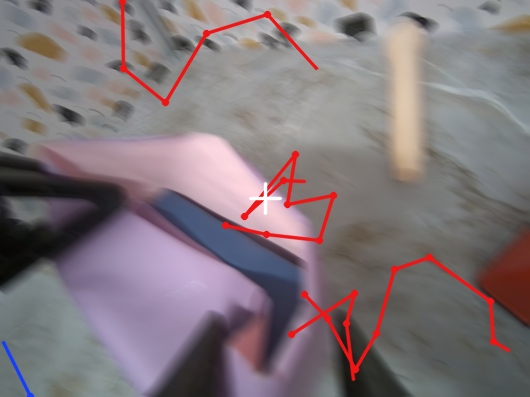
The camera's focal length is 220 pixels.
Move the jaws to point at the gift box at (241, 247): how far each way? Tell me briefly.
The offset is 2cm to the left and 1cm up.
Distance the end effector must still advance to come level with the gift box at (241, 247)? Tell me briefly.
Looks like 4cm.
